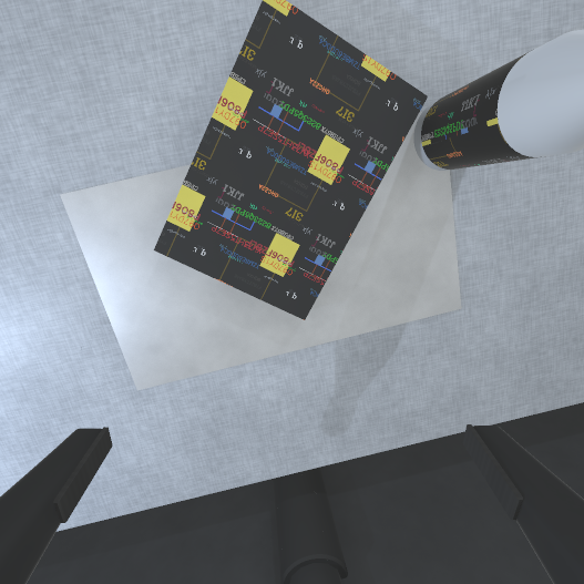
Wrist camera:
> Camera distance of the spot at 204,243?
Roughly 0.311 m
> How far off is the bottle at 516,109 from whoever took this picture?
Roughly 0.207 m
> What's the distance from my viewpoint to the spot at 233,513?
Roughly 0.578 m
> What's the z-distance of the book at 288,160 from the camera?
Roughly 0.301 m
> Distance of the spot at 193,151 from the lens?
Roughly 0.315 m
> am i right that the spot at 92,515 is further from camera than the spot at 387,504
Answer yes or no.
No
